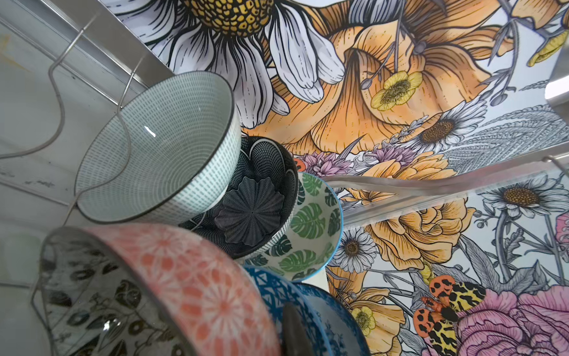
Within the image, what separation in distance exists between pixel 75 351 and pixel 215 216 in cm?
12.8

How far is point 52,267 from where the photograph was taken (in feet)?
0.26

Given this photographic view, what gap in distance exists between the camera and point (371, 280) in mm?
565

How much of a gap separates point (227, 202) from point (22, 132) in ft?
0.51

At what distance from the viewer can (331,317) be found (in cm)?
19.7

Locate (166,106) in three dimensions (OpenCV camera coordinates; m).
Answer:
(-0.093, -0.051, 0.166)

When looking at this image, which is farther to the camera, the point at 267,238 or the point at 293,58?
the point at 293,58

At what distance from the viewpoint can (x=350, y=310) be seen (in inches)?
21.96

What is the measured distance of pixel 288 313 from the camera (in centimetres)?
8.2

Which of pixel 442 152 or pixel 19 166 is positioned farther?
pixel 442 152

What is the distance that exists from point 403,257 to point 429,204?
141 millimetres

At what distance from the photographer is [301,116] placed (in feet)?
1.12

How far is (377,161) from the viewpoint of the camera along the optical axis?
1.517 ft

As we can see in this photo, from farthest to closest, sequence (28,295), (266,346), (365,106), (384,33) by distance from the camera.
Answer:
1. (365,106)
2. (384,33)
3. (28,295)
4. (266,346)

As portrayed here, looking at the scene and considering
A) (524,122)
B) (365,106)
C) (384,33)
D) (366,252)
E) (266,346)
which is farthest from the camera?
(366,252)

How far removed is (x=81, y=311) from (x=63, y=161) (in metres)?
0.11

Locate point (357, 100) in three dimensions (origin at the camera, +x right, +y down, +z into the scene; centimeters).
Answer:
(10.4, -10.4, 33.3)

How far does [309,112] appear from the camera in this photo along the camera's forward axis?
1.112 feet

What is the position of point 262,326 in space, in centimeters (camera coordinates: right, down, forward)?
(-0.7, 4.2, 6.3)

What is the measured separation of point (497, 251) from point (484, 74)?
0.36m

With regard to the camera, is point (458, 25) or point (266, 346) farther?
point (458, 25)

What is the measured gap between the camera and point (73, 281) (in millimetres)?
88

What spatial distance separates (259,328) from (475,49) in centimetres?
38.6
